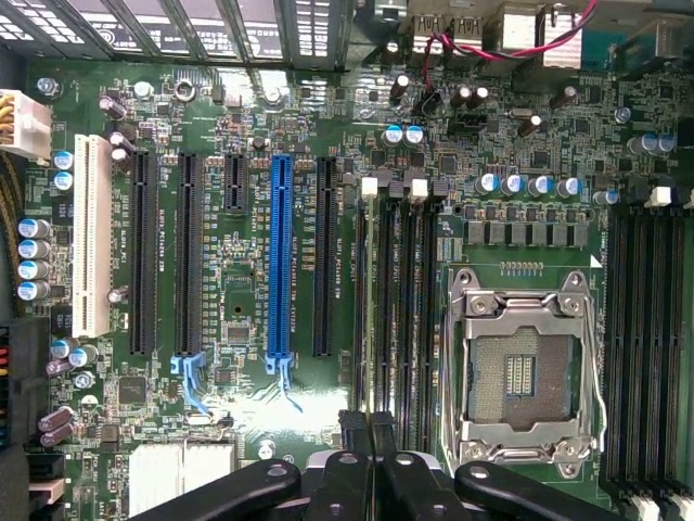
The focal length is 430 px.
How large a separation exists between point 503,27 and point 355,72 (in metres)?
0.067

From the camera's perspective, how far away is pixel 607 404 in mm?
211

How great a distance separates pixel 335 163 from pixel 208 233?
67 mm

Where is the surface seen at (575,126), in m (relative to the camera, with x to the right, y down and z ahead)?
(0.114, -0.069, 0.210)

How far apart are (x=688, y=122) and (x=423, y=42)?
0.471 ft

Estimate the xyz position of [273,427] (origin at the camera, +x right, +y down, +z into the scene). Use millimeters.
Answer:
(-34, 76, 201)

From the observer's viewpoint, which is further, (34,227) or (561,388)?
(561,388)

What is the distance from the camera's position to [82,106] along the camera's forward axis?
193mm

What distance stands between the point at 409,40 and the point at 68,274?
18.7 centimetres

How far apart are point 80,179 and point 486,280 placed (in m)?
0.189

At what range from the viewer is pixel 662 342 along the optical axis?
212 millimetres

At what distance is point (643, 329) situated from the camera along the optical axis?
0.211 metres

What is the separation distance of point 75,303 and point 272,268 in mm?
85

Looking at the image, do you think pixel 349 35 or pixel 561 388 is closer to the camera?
pixel 349 35

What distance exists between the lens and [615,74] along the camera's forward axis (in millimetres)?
211

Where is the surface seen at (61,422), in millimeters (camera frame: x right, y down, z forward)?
(-128, 71, 190)

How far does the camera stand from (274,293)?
0.194m

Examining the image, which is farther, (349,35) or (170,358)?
(170,358)

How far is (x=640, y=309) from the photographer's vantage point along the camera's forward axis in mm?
211

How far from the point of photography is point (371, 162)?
20.3cm

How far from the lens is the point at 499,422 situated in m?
0.206
